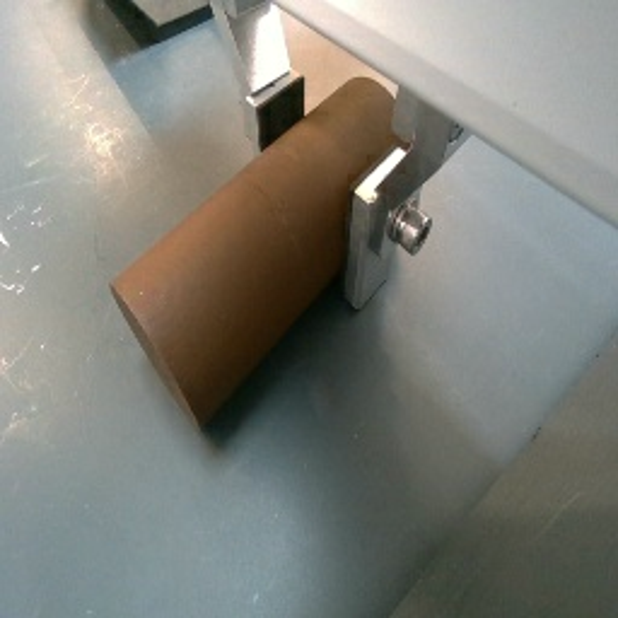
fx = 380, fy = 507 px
The surface at (223, 551) — depth? [mm] Tell me briefly. -> Around 103 millimeters.
The surface at (230, 570) to the surface at (150, 595), how far? [mm] Tell me briefly. -> About 21 millimeters, straight-line.
what is distance of the surface at (230, 570) to the camera
[mm] Answer in a sentence. -> I'd say 101 millimeters.
Of the surface at (498, 245) and the surface at (305, 269), which is a longer way from the camera? Answer in a sentence. -> The surface at (498, 245) is further away.
